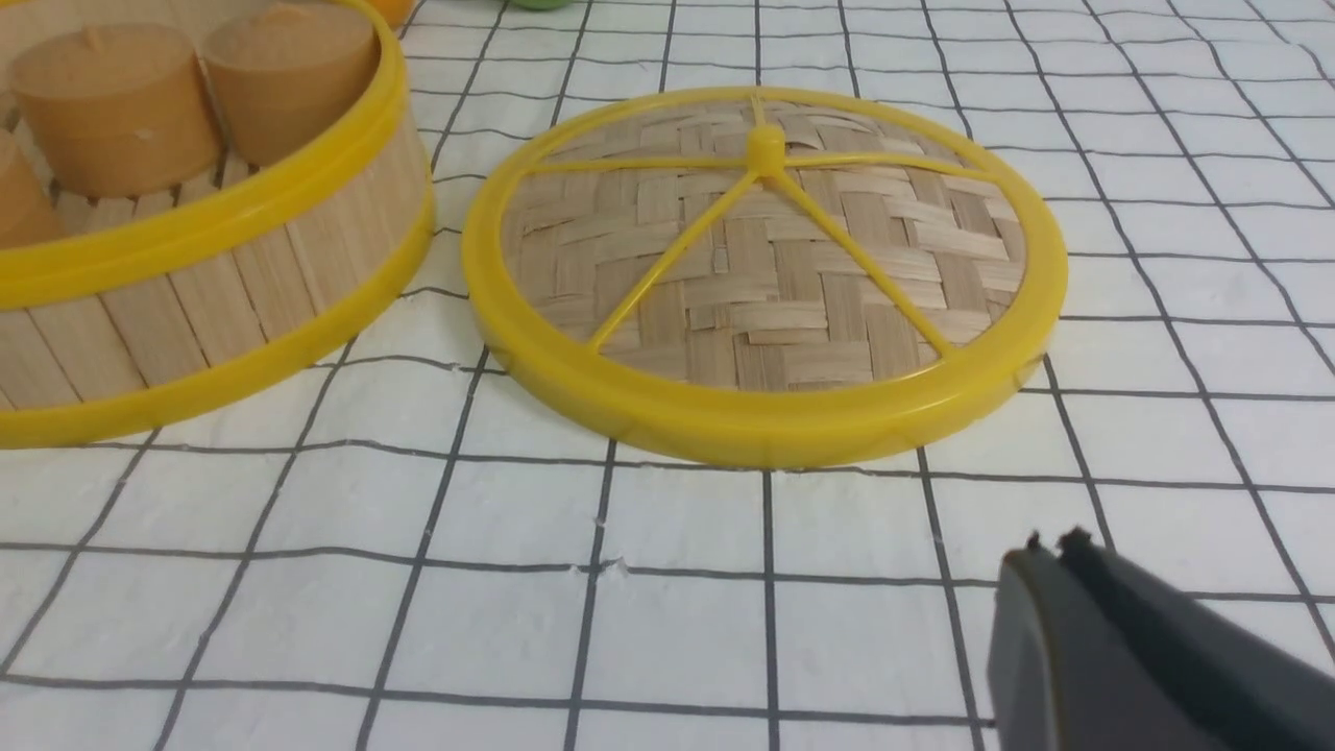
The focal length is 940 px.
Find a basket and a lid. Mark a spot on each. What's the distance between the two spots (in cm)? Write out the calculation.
Basket: pixel (209, 303), depth: about 30.3 cm
Lid: pixel (763, 274), depth: about 33.4 cm
Gap in the image plane: about 18.1 cm
Depth gap = 33.4 - 30.3 = 3.1 cm
Straight-line distance = sqrt(gap in the image plane^2 + depth gap^2) = sqrt(18.1^2 + 3.1^2) = 18.4 cm
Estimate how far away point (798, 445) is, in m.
0.300
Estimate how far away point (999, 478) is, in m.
0.303
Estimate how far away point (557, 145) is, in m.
0.414
